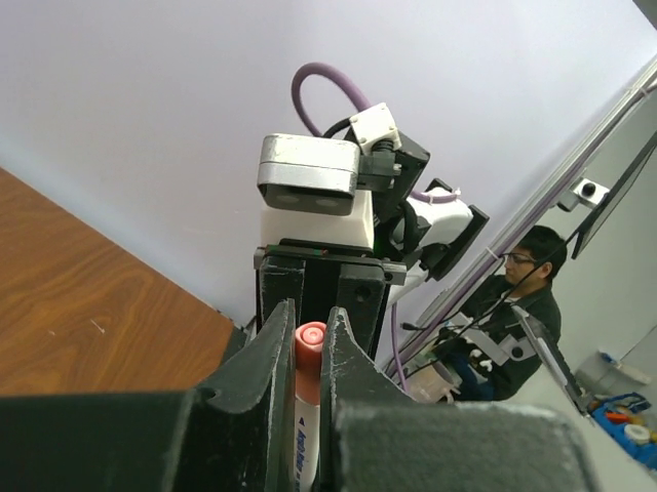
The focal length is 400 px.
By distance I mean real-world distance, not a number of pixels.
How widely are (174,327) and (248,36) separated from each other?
1.698ft

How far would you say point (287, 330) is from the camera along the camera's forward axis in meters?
0.12

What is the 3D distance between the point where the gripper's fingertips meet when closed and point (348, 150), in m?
0.07

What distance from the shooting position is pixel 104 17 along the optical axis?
68.8cm

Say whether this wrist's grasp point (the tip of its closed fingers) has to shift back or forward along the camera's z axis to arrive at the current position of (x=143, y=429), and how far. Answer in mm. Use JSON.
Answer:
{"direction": "back", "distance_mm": 107}

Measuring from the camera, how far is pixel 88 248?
659 mm

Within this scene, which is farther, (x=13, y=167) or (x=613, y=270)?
(x=613, y=270)

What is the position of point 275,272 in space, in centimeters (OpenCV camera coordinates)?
(-2.8, 1.1, 19.0)

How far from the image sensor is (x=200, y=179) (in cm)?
77.1

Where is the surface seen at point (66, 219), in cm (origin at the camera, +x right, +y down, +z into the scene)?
(-46.3, -5.1, 68.3)

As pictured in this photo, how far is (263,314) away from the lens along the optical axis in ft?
0.66

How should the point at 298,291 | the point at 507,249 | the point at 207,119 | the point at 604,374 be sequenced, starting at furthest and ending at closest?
1. the point at 604,374
2. the point at 507,249
3. the point at 207,119
4. the point at 298,291

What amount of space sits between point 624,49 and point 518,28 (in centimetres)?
20.0

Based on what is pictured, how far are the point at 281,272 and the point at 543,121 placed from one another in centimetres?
73.9

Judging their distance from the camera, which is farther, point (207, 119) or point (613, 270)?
point (613, 270)

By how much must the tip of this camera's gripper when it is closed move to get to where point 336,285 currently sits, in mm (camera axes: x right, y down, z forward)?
(9, -6, 54)

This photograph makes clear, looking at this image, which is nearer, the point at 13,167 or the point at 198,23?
the point at 198,23

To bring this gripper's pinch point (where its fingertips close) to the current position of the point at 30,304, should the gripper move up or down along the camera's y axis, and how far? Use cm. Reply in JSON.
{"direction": "down", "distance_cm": 4.4}

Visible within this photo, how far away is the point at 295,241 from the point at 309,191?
0.04 meters

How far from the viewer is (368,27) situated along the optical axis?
695 millimetres

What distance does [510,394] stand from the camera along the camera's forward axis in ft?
4.96

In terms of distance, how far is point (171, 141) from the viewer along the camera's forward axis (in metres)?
0.75

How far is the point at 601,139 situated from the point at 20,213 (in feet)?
3.30

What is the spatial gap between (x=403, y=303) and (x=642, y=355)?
105.08 inches

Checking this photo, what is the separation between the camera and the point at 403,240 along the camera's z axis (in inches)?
13.08

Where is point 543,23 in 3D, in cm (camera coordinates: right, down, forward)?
(36.8, -40.0, 69.8)

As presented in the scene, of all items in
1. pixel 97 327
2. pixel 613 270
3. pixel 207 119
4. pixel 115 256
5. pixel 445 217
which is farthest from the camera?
pixel 613 270
